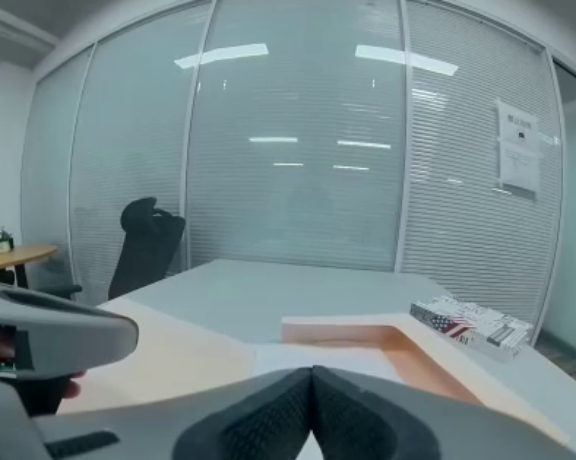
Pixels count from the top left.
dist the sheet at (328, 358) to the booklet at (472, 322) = 32.5 centimetres
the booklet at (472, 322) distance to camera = 34.0 centimetres
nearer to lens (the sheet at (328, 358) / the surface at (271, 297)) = the sheet at (328, 358)
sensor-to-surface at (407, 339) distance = 27.4 centimetres
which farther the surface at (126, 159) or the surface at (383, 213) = the surface at (126, 159)
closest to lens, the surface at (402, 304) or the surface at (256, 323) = the surface at (256, 323)
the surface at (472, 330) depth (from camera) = 30.7 centimetres
